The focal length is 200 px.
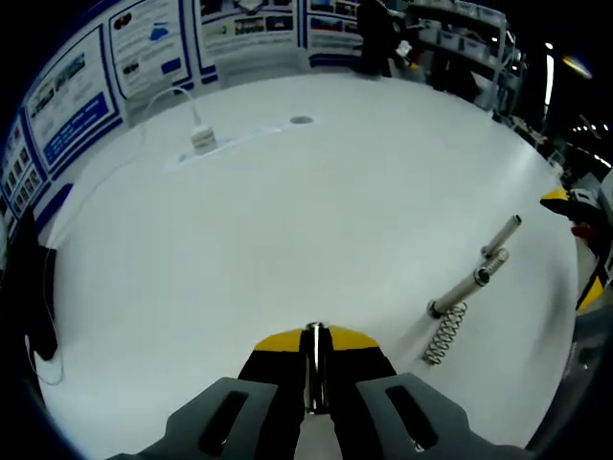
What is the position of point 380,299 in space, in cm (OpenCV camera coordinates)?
(5.1, 4.6, 13.5)

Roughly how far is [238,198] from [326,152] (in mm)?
127

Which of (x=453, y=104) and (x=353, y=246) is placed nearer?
(x=353, y=246)

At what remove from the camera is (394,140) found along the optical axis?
28.3 centimetres

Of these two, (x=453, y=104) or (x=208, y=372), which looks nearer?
(x=208, y=372)

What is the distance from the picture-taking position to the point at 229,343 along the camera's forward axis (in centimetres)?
11.5

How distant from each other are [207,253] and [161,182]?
0.166 metres

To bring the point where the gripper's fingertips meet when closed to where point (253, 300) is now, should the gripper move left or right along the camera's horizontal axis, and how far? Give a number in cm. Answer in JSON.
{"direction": "left", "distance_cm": 4.3}

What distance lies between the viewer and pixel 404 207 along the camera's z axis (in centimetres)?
19.0

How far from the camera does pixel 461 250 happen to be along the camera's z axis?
0.158m

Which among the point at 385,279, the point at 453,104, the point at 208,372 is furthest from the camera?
the point at 453,104

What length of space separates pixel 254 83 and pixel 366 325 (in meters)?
0.858

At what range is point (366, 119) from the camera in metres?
0.335

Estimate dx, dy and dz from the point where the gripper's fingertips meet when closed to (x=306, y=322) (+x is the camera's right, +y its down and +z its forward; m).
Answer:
(-0.006, 0.000, 0.011)

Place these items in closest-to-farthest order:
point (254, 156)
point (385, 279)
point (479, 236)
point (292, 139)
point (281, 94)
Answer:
point (385, 279), point (479, 236), point (254, 156), point (292, 139), point (281, 94)

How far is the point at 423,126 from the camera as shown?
13.46 inches

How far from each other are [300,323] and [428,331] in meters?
0.093

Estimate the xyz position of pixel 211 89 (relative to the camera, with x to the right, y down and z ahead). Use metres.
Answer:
(-0.867, -1.278, 1.297)

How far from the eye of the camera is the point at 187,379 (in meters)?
0.095

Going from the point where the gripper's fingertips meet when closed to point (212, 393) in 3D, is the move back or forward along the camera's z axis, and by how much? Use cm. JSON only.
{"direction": "back", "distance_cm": 6.8}

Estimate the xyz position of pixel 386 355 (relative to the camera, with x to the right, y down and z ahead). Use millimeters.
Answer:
(50, 79, 110)

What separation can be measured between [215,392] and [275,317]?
0.265 ft

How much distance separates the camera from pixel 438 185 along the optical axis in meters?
0.216

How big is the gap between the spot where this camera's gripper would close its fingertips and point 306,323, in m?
0.012

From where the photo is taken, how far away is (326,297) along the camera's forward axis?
13.7cm

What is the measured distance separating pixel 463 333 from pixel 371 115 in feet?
1.323

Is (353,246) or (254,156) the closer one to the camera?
(353,246)
